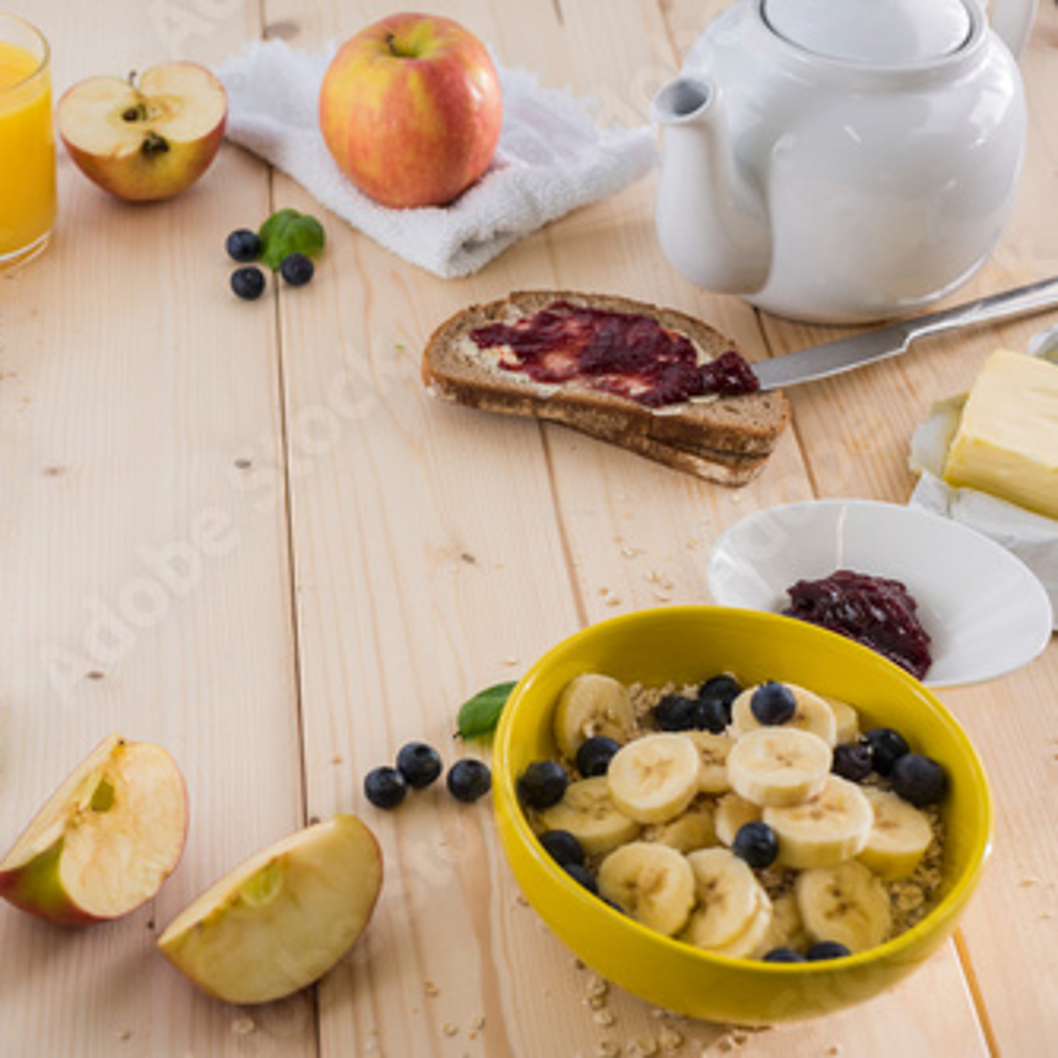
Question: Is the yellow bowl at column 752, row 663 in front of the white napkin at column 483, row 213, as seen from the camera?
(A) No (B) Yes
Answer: B

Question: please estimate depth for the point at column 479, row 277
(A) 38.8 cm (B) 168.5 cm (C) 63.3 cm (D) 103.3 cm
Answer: D

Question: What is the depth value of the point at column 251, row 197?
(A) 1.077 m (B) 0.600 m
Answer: A

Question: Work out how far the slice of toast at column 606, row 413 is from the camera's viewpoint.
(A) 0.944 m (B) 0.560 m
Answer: A

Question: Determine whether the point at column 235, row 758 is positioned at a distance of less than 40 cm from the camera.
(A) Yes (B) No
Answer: B

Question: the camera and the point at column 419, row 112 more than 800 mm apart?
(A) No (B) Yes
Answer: B

